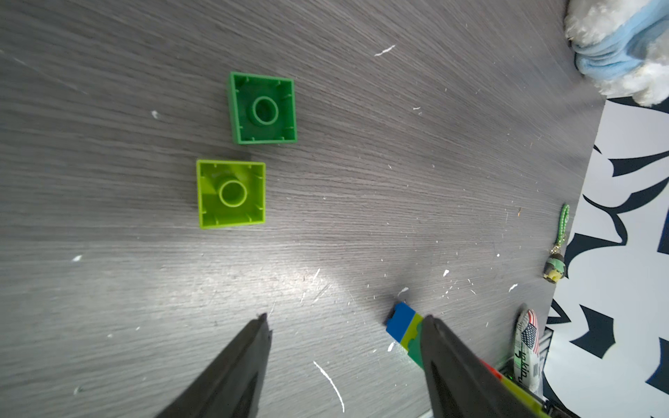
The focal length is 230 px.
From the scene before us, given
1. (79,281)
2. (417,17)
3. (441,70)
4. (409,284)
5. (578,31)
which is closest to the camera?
(79,281)

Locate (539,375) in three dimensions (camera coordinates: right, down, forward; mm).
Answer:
(381, 313, 447)

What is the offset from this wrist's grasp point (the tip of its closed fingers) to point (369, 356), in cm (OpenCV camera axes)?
(3.0, 9.8, 14.2)

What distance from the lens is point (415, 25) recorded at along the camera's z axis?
195 millimetres

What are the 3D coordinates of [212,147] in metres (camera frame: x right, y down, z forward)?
(-0.072, -0.028, 0.131)

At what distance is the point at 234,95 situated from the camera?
113 millimetres

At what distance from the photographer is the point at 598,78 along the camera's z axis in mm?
387

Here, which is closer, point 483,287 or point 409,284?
point 409,284

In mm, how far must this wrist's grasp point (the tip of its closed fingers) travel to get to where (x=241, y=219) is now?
74

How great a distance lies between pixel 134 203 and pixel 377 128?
0.539ft

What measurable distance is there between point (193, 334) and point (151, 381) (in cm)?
3.0

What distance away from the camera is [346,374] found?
22.3 centimetres

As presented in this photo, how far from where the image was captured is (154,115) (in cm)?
11.6

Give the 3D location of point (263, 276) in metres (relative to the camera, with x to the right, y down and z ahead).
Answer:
(-0.053, 0.049, 0.161)

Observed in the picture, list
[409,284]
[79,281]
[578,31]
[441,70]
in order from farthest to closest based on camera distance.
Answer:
[578,31]
[409,284]
[441,70]
[79,281]

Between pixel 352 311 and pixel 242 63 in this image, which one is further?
pixel 352 311

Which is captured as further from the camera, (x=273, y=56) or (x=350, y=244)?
(x=350, y=244)

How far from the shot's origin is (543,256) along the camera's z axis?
0.487 m

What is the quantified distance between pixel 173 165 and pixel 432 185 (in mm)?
220

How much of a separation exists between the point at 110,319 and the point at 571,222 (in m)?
0.815

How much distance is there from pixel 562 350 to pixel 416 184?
74.6 centimetres

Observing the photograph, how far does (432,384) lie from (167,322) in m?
0.142

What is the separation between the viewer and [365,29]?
0.171m

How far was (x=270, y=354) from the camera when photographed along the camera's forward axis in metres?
0.174

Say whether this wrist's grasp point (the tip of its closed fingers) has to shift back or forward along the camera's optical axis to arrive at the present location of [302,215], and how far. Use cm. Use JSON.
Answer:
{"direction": "forward", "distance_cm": 7.4}

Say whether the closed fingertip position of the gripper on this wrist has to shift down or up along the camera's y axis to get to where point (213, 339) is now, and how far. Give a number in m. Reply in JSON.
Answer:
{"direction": "down", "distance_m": 0.033}

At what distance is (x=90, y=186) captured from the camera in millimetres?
108
